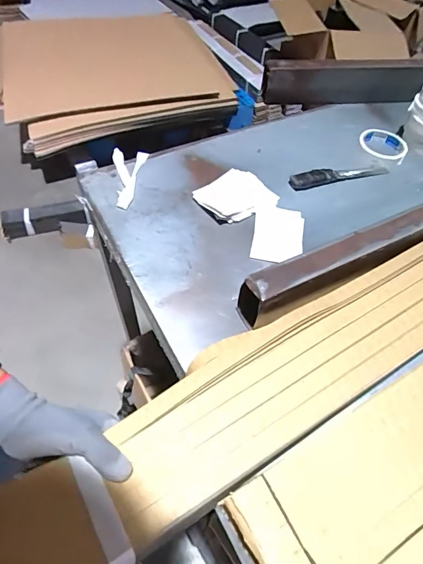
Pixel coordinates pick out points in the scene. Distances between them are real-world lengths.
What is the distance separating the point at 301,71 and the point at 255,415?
0.733 meters

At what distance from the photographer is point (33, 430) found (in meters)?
0.338

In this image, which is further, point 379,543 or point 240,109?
point 240,109

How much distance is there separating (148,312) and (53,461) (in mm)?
222

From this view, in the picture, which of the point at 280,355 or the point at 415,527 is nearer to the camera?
the point at 415,527

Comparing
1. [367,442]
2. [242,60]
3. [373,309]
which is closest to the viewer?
[367,442]

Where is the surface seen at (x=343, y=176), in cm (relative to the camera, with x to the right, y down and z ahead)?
(24.5, -19.6, 69.3)

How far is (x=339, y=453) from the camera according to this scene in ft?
1.156

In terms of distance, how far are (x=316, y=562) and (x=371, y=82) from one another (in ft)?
2.949

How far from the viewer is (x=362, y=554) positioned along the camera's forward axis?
30.4 centimetres

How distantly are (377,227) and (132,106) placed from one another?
1.776 metres

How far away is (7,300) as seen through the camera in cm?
159.7

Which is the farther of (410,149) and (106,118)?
(106,118)

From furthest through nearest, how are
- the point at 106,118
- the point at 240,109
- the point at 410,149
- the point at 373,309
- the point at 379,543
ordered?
the point at 240,109, the point at 106,118, the point at 410,149, the point at 373,309, the point at 379,543

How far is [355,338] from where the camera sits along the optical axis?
0.429 metres

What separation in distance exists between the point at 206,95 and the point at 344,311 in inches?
70.83

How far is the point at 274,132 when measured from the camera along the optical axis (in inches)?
30.44

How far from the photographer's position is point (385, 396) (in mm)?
383

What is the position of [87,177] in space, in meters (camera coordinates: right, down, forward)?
(-0.216, -0.181, 0.653)

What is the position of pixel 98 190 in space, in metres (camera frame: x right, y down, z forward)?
(-0.192, -0.156, 0.637)

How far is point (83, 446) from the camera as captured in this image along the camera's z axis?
0.338 metres

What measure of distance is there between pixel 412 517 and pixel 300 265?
0.274m

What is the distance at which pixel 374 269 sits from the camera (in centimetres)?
48.7
